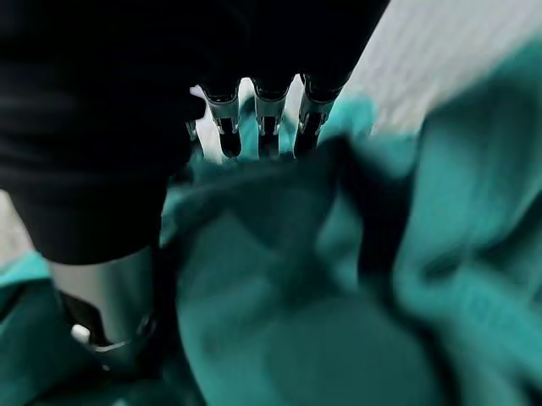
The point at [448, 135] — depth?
about 7 cm
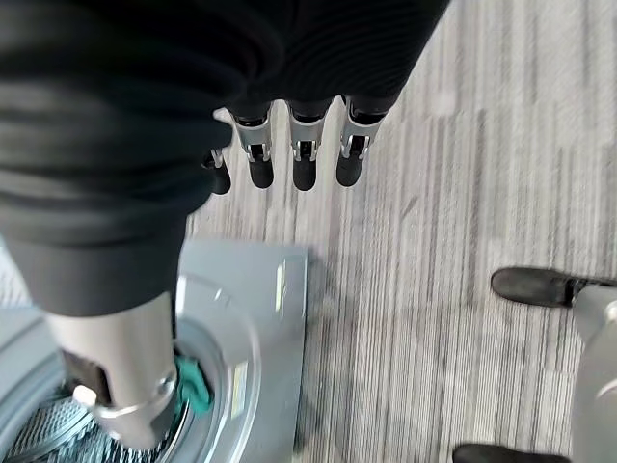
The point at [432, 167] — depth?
about 58 cm
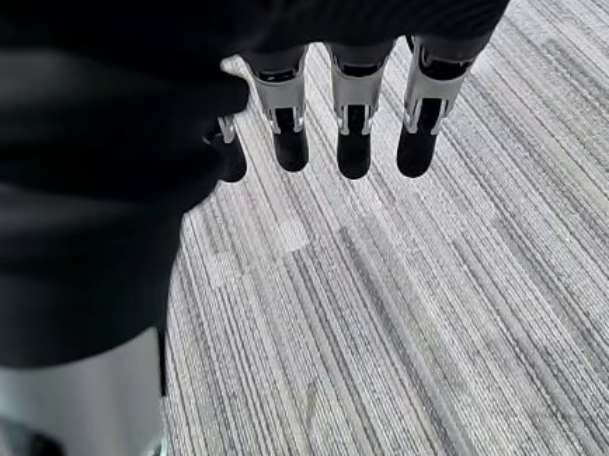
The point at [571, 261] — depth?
about 48 cm
